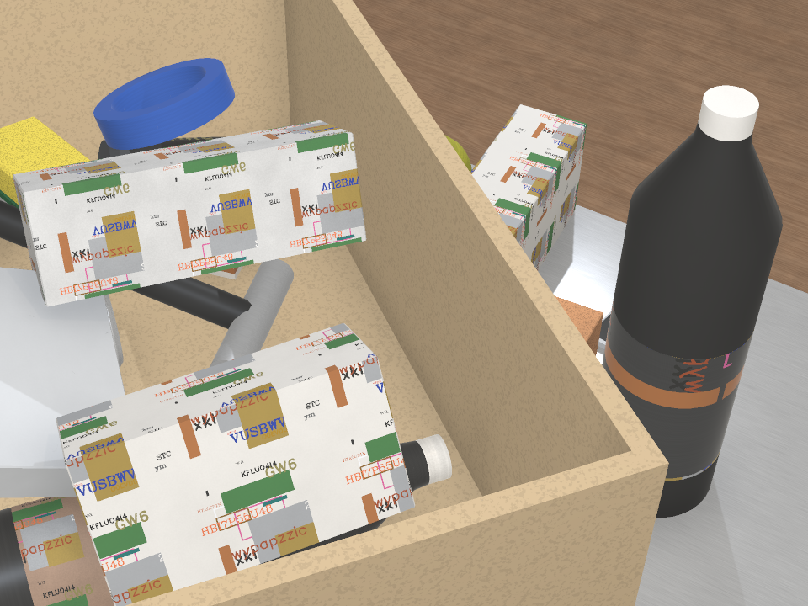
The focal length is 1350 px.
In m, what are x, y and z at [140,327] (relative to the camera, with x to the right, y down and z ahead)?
(-0.202, 0.019, 1.032)

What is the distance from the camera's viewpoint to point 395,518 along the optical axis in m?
0.906

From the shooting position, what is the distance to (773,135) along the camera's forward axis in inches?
109.62

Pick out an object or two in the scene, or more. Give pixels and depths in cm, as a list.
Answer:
- box (189,209): 81.7 cm

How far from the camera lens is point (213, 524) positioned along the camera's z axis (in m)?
0.726

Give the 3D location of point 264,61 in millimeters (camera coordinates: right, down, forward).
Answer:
(-117, -203, 1133)

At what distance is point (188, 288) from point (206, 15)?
25.5cm

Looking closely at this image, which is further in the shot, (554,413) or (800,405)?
(800,405)

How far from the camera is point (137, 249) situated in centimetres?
81.1

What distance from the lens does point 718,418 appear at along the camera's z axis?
2.812 feet

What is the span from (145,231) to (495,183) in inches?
12.38

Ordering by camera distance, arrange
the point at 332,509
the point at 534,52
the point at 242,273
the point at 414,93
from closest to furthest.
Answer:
the point at 332,509 < the point at 414,93 < the point at 242,273 < the point at 534,52

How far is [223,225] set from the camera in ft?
2.711

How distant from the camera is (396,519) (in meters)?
0.905

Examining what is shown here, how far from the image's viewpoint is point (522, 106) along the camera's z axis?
109.8cm

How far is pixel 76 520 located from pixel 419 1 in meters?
2.499

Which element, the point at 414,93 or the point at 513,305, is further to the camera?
the point at 414,93

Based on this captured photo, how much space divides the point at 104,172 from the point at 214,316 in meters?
0.178
